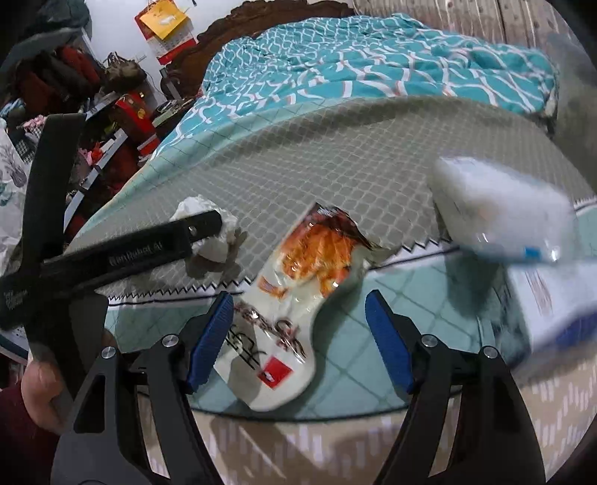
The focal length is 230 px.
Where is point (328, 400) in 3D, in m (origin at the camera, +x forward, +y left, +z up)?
(0.096, -0.016, -0.080)

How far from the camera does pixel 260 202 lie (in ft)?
0.698

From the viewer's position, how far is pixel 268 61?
3.162 feet

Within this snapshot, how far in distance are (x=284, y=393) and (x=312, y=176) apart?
0.181 m

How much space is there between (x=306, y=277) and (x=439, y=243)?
89 mm

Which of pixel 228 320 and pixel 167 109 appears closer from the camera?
pixel 228 320

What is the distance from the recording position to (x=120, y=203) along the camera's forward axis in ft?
1.238

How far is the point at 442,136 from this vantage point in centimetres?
19.3

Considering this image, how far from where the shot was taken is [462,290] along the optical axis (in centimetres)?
10.6

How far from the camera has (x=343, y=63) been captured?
1.434ft

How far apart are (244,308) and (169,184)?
292 mm

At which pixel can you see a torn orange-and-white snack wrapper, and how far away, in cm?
[299,291], 12.5 cm

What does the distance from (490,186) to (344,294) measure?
9.9 centimetres

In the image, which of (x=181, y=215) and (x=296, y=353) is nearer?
(x=296, y=353)

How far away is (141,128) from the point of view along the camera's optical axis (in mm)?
1356

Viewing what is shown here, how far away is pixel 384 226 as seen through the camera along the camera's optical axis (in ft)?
0.499

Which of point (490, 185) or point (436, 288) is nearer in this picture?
point (490, 185)

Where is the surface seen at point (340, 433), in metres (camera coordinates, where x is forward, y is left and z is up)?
(0.082, -0.021, -0.094)
